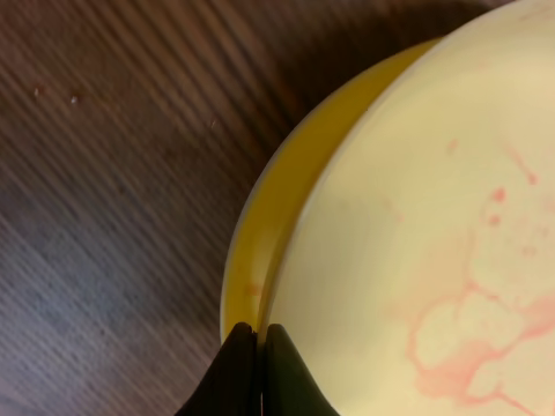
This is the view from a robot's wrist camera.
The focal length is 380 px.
greater camera distance (the spot at pixel (6, 209), the spot at pixel (80, 396)) ... spot at pixel (80, 396)
distance from camera to the spot at pixel (249, 120) (cm) ... 13.8
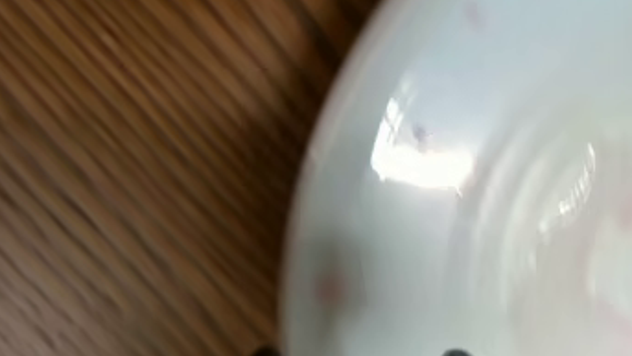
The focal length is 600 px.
distance from camera to the spot at pixel (0, 325) (cm) ... 12.0
